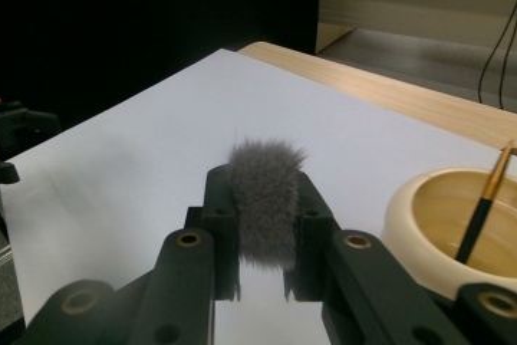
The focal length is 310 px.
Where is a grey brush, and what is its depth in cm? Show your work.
Pixel: (266, 161)
Opposite edges: (234, 201), (297, 206)
Size in the image = sqrt((297 - 234)^2 + (206 - 201)^2) = 63 px
True size ≈ 1.7 cm
Distance = focal length * true size / size in the image = 310 * 1.7 / 63 = 8.4 cm
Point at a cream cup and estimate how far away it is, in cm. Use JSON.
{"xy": [432, 203], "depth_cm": 23.7}
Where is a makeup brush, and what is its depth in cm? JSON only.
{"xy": [496, 176], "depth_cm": 20.1}
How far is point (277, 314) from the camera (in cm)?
26.8
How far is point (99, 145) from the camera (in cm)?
51.2
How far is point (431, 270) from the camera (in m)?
0.18
